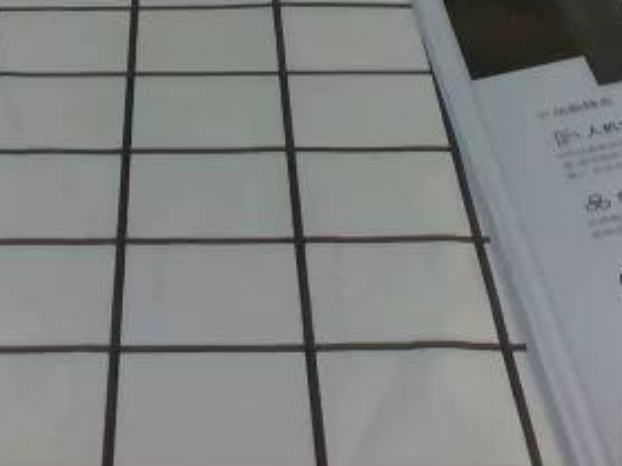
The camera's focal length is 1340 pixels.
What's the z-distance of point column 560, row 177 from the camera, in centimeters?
Around 39cm
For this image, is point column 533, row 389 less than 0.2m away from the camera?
No
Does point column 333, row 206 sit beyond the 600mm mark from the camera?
No
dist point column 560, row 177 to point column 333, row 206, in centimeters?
Around 7cm
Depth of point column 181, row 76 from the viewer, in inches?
Around 16in
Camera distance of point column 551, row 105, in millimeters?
Around 411mm
